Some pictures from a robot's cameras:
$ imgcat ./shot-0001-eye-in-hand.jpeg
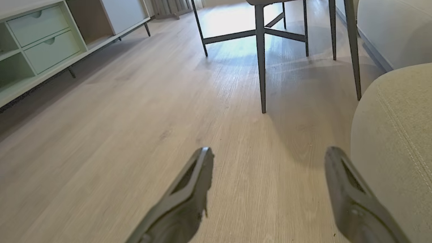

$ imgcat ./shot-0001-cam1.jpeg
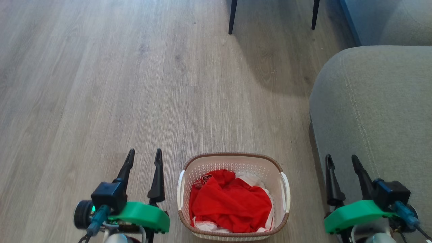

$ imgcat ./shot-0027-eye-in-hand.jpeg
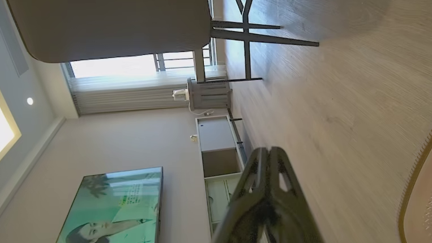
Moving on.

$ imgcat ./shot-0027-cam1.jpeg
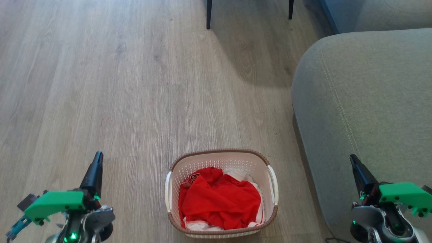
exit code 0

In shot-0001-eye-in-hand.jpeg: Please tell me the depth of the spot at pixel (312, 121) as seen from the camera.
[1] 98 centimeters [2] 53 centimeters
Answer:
1
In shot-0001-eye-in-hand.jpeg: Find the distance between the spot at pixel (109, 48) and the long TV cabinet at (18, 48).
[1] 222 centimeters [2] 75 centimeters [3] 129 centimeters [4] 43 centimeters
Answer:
3
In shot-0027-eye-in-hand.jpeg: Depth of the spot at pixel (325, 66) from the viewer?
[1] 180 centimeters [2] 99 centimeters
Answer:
2
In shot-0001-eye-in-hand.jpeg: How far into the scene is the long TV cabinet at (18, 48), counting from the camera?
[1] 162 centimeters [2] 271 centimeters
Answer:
1
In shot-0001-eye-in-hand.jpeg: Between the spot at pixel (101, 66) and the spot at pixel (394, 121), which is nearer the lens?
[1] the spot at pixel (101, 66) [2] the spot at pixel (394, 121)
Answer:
2
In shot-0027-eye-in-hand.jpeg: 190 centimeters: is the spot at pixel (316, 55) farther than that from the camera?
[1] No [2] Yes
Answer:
1
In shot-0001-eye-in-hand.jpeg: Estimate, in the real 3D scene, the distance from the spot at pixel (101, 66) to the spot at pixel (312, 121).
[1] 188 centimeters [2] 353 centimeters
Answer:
1
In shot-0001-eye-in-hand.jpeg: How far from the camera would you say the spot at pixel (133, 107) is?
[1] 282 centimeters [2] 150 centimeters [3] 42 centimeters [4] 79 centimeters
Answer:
2
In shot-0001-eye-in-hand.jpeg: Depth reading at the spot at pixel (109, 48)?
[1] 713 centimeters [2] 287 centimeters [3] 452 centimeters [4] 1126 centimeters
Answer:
2
